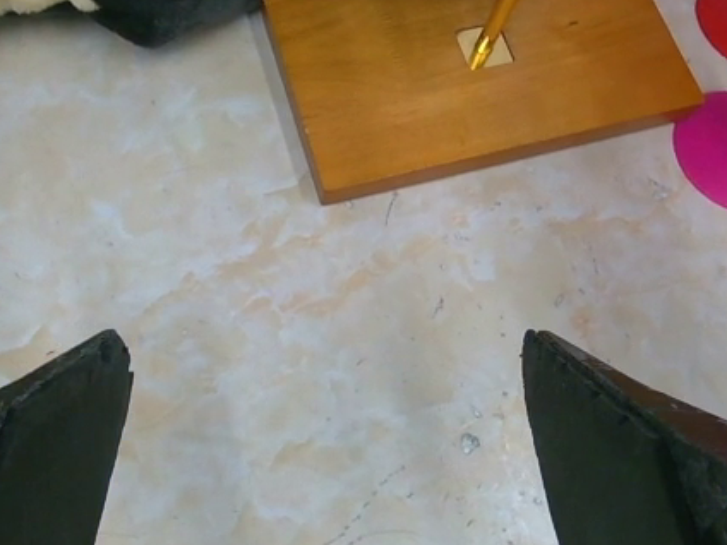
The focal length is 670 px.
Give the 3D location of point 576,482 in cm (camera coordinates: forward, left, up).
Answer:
(11.9, -3.7, -3.7)

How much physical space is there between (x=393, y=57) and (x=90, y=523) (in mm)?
281

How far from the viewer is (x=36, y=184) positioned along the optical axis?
32.0cm

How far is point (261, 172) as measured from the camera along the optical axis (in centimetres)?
33.8

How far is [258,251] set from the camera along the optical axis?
32.5 centimetres

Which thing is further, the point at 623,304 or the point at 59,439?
the point at 623,304

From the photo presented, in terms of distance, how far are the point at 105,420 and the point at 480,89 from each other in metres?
0.273

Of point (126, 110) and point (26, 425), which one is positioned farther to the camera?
point (126, 110)

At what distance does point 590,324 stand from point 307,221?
0.486ft

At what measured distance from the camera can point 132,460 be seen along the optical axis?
0.945 feet

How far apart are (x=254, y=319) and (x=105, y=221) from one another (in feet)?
0.289

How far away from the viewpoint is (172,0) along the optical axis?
0.308 metres

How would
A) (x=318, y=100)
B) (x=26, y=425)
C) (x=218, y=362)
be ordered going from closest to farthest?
(x=26, y=425), (x=218, y=362), (x=318, y=100)

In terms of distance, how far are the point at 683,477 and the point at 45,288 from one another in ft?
0.955

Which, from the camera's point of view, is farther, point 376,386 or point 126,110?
point 126,110

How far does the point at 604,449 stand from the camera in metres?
0.108

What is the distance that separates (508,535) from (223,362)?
5.84 inches

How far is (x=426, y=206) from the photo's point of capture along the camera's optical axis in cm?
34.4

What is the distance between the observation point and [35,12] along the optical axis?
34.8 cm

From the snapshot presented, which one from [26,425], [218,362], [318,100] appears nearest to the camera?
[26,425]

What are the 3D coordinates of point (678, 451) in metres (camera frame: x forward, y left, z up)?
(0.087, -0.039, -0.023)

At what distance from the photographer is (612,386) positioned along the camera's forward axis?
112mm

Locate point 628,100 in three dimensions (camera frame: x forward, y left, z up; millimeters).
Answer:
(357, -138, 90)
